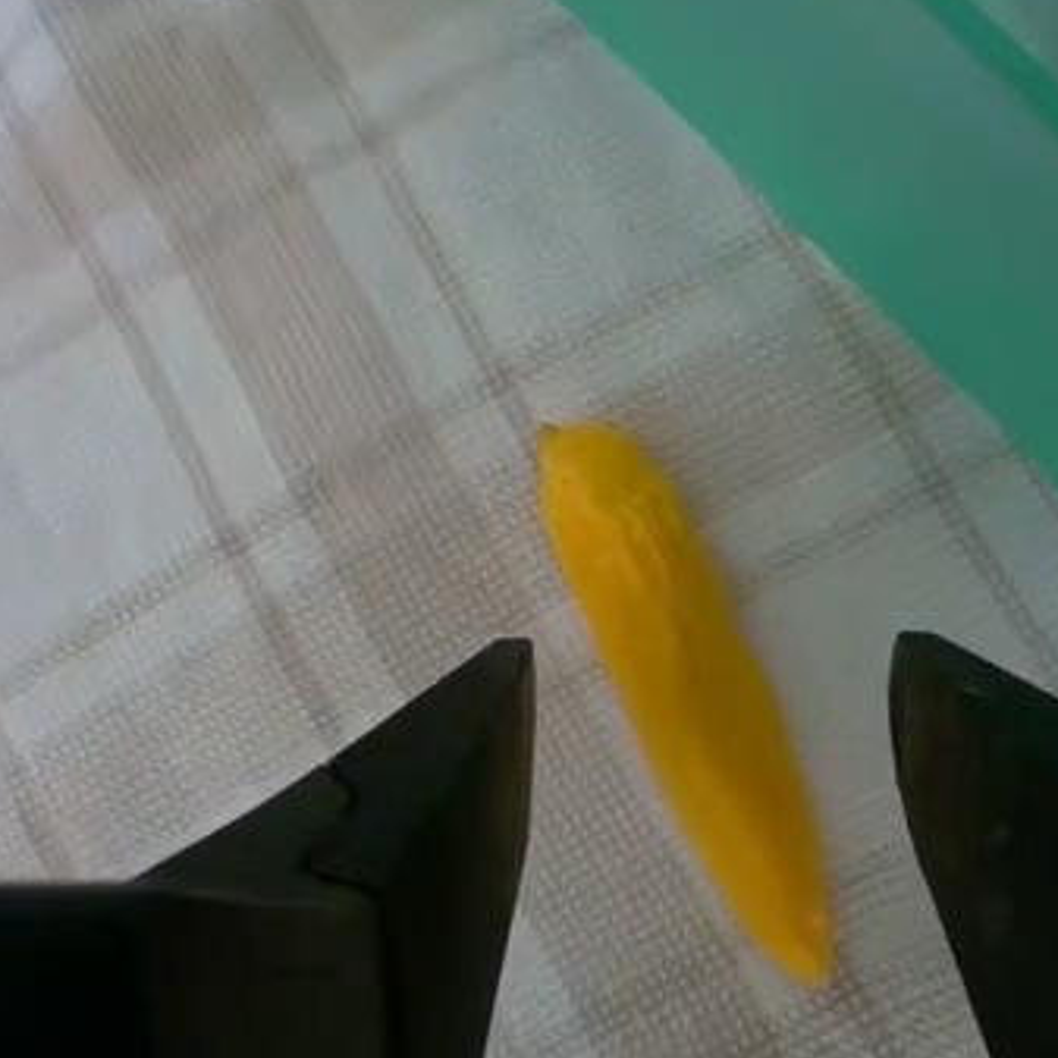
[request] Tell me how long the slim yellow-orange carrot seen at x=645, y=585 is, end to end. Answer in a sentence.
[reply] The object referred to as the slim yellow-orange carrot seen at x=645, y=585 is roughly 6.7 centimetres long.
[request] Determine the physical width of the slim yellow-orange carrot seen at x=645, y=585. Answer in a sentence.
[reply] The slim yellow-orange carrot seen at x=645, y=585 has a width of 1.6 centimetres.
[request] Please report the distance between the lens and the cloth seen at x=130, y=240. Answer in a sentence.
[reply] From where the picture was taken, the cloth seen at x=130, y=240 is about 12.7 centimetres away.
